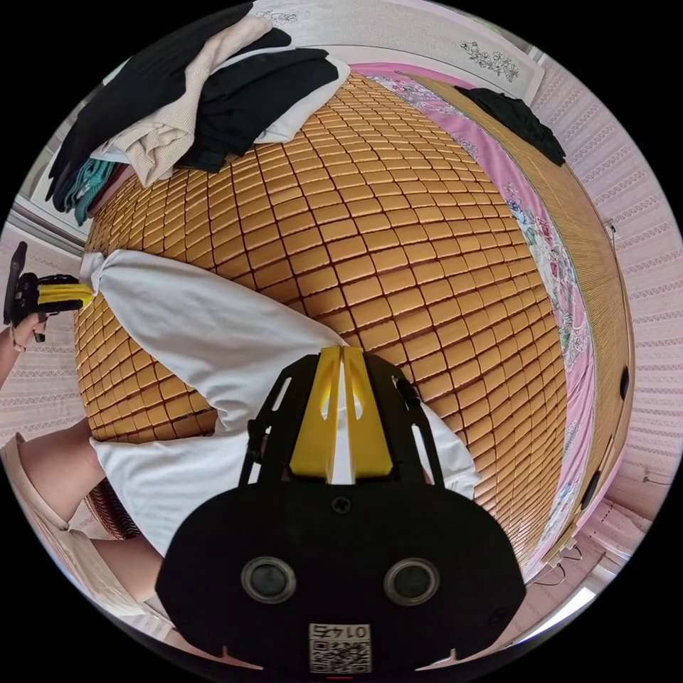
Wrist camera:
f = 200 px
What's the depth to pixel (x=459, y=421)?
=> roughly 20.4 cm
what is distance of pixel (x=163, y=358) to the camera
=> roughly 18.1 cm
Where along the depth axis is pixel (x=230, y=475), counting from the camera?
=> roughly 19.2 cm
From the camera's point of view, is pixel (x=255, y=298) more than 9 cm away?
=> yes
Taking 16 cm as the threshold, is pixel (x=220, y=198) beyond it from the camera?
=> yes
